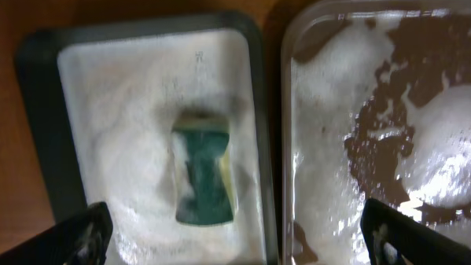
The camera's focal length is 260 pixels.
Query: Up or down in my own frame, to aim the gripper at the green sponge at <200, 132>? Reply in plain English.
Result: Move down.
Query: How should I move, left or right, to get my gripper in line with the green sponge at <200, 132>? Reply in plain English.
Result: Looks like left.
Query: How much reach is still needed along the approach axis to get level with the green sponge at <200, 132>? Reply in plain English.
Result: 11.6cm forward.
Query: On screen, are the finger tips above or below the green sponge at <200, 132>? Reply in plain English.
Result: The finger tips appear below the green sponge at <200, 132> in the image.
